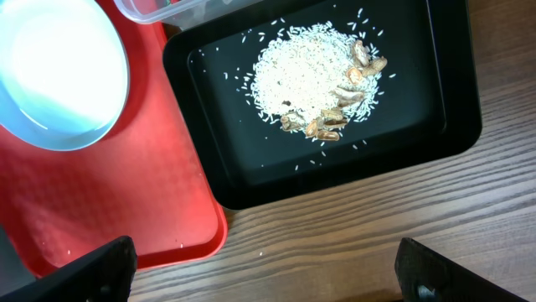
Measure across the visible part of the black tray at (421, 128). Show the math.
Physical span ≈ 27.0 cm
Edge pixels: (186, 122), (471, 48)
Span in pixels = √((471 − 186)² + (122 − 48)²) = 294 px
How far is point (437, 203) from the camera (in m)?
0.31
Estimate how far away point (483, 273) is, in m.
0.33
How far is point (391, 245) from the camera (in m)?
0.33
